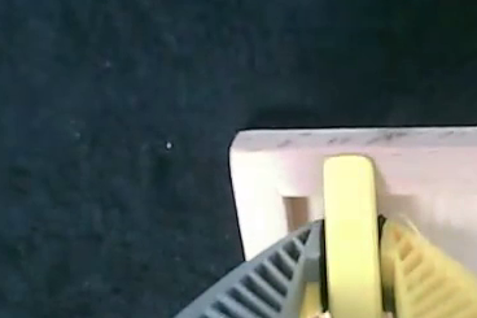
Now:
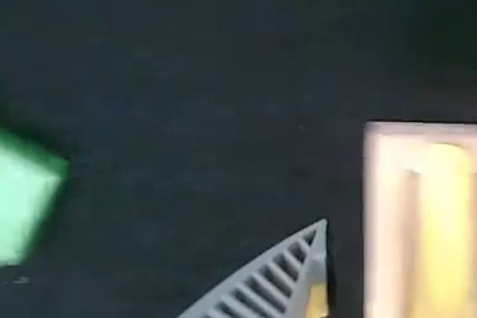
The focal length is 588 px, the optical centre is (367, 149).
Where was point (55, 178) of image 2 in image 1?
out of view
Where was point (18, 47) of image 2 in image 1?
out of view
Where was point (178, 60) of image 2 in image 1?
out of view
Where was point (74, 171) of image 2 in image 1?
out of view
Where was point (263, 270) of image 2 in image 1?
on the gripper
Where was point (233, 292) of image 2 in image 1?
on the gripper
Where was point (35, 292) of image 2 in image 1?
out of view
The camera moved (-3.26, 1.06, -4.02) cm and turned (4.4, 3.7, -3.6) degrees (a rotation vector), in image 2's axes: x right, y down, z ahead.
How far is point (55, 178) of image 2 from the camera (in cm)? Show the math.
Match in image 1: out of view, so can't triangulate
Depth by eye: about 15.4 cm
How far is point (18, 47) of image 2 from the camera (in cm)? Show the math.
Match in image 1: out of view, so can't triangulate
Depth by eye: about 14.1 cm
